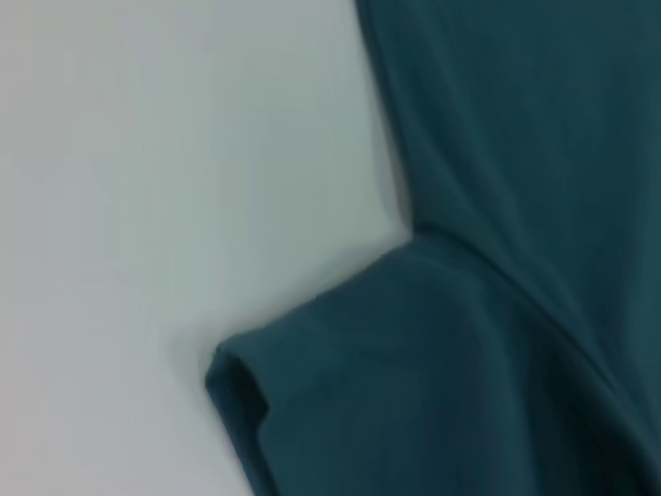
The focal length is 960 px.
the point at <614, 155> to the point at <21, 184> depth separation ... 9.1 cm
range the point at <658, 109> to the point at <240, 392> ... 19.8 cm
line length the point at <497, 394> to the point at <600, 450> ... 2.9 cm
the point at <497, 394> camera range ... 24.6 cm
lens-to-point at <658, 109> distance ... 33.8 cm
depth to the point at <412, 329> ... 24.8 cm
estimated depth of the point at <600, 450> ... 24.7 cm
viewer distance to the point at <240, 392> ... 21.8 cm
